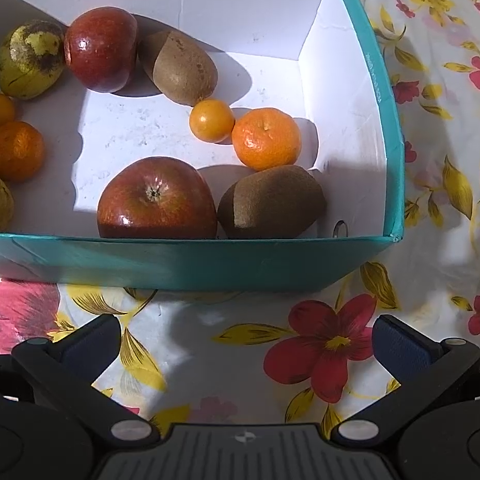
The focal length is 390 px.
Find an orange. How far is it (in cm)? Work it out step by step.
Position in the image: (266, 134)
Endpoints: (234, 145), (299, 131)
Span in pixels = √((299 − 234)² + (145 − 131)²) = 66 px
Actual span ≈ 4.4 cm
Distance = focal length × actual span / span in pixels = 390 × 4.4 / 66 = 26.0 cm
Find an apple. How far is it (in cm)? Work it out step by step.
Position in the image: (157, 197)
Endpoints: (100, 196), (212, 198)
Span in pixels = √((212 − 100)² + (198 − 196)²) = 112 px
Actual span ≈ 6.2 cm
Distance = focal length × actual span / span in pixels = 390 × 6.2 / 112 = 21.6 cm
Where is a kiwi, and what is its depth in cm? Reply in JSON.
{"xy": [278, 202], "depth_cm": 22.4}
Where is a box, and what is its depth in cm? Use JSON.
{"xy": [284, 29], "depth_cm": 27.6}
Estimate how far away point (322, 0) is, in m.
0.243
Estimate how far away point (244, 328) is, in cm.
23.2
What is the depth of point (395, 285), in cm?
25.4
